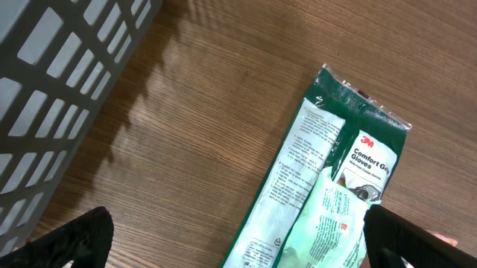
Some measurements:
Query: Ignoring left-right and up-down, how far ahead of the fingers along the tool axis is the grid located at (x=70, y=39)?
Result: Approx. 7.3 centimeters.
Query: Ignoring left-right and up-down, how far ahead of the fingers along the tool axis is the packet located at (x=340, y=119)?
Result: Approx. 18.1 centimeters.
Query: In this wrist-cam shot, should you move up or down to point straight at the grid located at (x=70, y=39)?
Result: Up.
Query: Which way should I jog the tool to line it up with the grid located at (x=70, y=39), left or right?
Result: Left.
Query: How far is the packet located at (x=340, y=119) laterally from where the fingertips are?
Result: Right: 11.4 centimeters.
